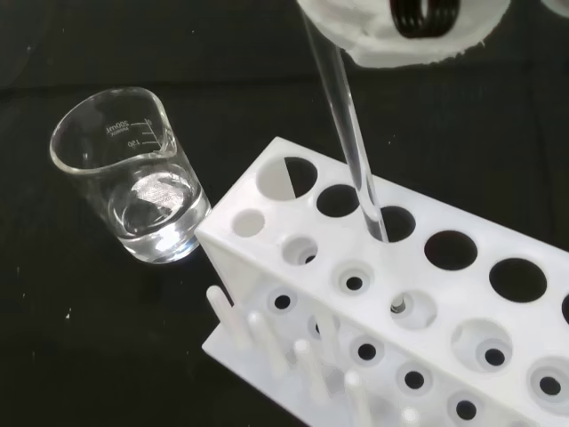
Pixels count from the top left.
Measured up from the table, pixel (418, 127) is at 0 centimeters.
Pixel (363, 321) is 9 centimeters above the table.
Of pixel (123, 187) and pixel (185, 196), pixel (185, 196) is lower.
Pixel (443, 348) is 9 centimeters above the table.
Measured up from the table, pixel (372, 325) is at 9 centimeters.
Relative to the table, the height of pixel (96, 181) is 9 centimeters.
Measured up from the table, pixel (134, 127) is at 7 centimeters.
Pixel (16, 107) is 0 centimeters above the table.
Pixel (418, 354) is 9 centimeters above the table.
